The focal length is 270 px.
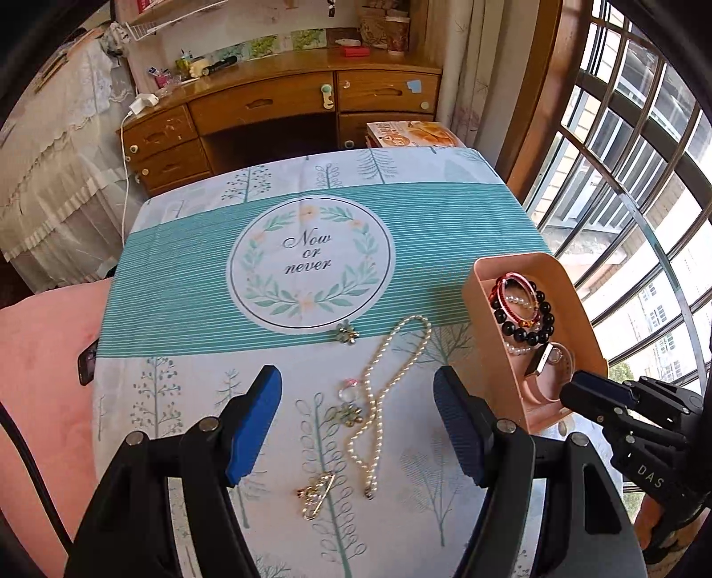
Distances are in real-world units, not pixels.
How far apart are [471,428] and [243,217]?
37.6 cm

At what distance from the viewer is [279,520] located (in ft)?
0.595

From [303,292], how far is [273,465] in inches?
7.10

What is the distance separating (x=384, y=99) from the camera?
0.709 metres

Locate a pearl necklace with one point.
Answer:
[387,383]

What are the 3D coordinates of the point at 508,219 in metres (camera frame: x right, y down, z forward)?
(0.227, -0.120, 0.345)

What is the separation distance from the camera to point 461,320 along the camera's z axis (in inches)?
10.70

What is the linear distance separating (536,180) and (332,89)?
27.81 inches

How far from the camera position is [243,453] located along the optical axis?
72 millimetres

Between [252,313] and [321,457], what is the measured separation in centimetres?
16.4

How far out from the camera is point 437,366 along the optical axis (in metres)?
0.250

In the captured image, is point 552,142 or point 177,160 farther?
point 177,160

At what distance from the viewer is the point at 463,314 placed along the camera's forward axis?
0.275 metres

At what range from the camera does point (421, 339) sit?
264mm

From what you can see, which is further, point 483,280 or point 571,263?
point 571,263

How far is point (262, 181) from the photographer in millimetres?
392

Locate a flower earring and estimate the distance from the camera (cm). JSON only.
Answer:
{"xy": [349, 416], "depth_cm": 22.9}

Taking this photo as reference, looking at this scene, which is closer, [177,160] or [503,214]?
[503,214]

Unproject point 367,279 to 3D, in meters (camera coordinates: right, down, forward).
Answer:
(0.015, -0.024, 0.298)

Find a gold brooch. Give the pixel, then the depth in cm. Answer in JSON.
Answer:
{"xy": [317, 491], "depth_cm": 19.6}

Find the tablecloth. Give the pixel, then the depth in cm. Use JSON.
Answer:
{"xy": [187, 276], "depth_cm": 30.8}
